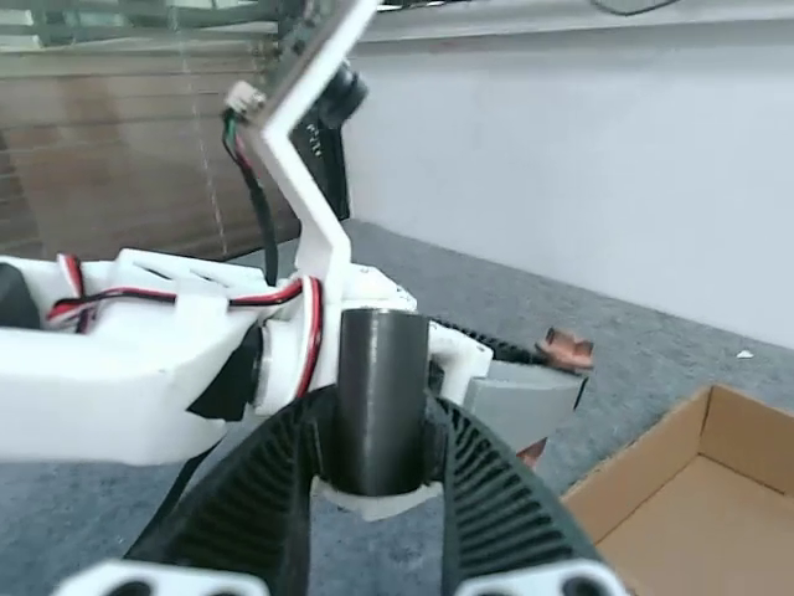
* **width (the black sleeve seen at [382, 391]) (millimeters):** 18
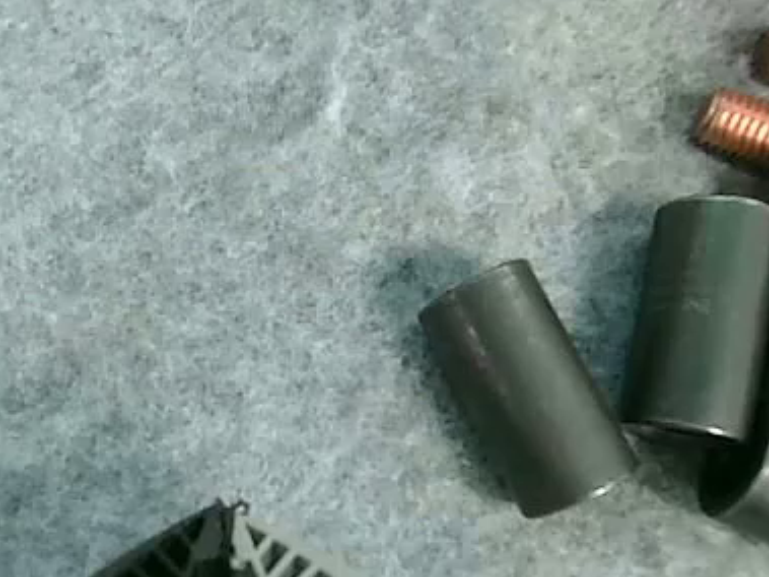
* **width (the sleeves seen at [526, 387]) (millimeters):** 18
